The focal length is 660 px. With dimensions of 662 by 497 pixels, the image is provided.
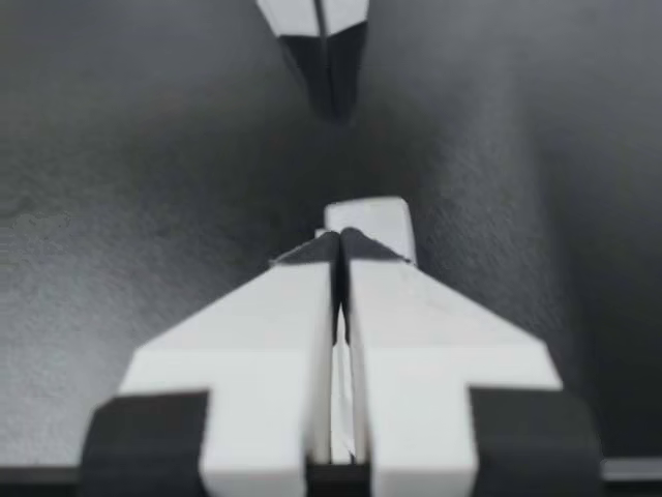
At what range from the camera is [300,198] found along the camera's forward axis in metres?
0.396

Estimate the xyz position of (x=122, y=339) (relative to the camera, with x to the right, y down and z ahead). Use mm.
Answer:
(-113, 45, 362)

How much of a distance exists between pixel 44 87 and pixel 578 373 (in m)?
0.390

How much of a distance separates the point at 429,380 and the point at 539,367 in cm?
1.1

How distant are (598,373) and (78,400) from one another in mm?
268

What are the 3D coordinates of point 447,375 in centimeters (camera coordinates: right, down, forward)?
(1.2, 1.1, 6.5)

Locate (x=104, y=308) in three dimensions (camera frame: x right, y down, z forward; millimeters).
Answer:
(-126, 28, 372)

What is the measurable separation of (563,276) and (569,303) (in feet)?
0.053

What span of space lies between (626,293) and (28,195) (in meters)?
0.358

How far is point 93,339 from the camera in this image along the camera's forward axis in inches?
14.33

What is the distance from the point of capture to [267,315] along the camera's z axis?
0.261 feet

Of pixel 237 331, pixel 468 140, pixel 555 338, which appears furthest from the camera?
pixel 468 140

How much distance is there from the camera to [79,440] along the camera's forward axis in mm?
337

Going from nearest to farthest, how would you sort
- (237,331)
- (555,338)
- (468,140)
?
1. (237,331)
2. (555,338)
3. (468,140)

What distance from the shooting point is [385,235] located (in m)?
0.347

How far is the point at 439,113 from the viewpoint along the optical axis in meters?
0.417

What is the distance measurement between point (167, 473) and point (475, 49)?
428mm

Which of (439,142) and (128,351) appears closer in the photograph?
(128,351)

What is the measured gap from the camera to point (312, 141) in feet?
1.361

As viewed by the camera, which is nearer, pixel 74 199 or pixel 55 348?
pixel 55 348

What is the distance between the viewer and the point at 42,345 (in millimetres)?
364

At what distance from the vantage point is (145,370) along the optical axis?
0.067m
